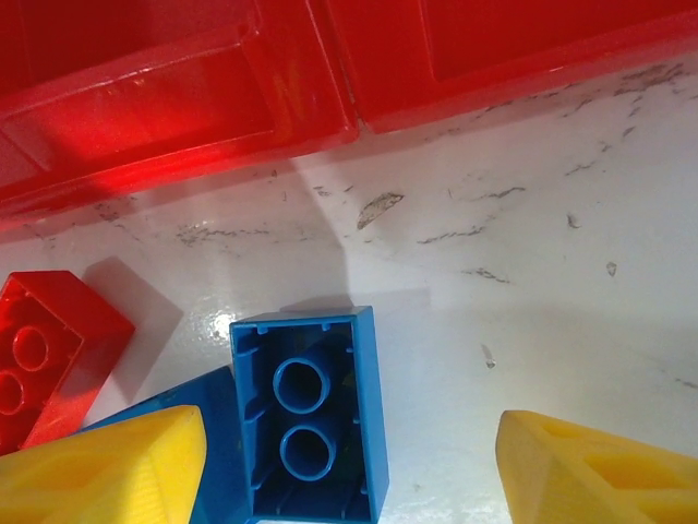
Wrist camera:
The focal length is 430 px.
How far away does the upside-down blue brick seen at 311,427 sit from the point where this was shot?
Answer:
The camera sees the upside-down blue brick seen at 311,427 at a depth of 4.0 in.
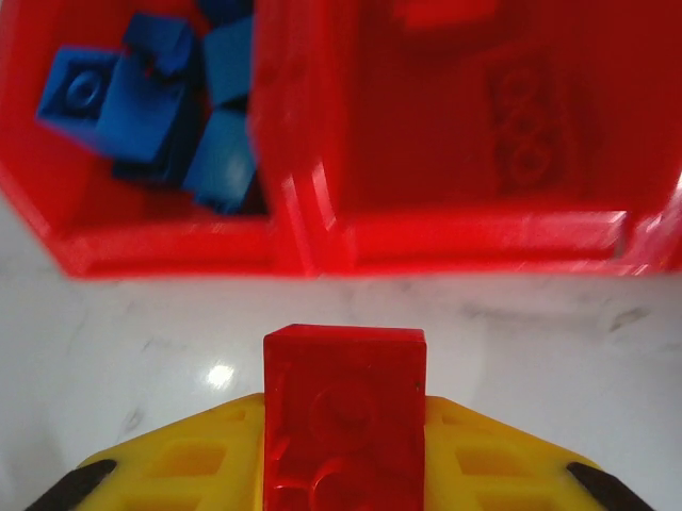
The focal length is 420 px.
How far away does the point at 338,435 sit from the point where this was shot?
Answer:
The camera sees the point at 338,435 at a depth of 3.0 in.
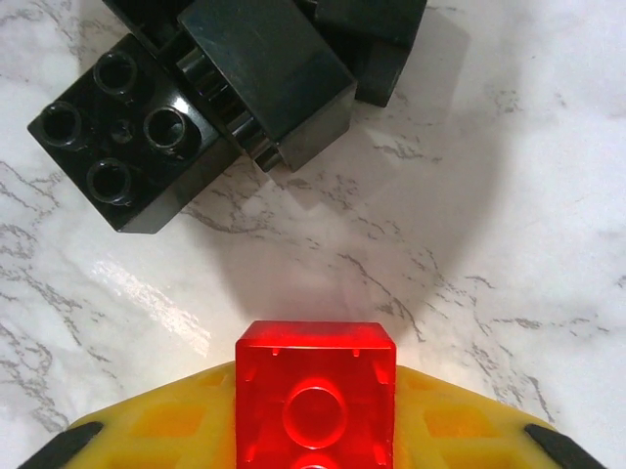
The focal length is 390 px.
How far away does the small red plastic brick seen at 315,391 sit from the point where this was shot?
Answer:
The camera sees the small red plastic brick seen at 315,391 at a depth of 2.7 in.
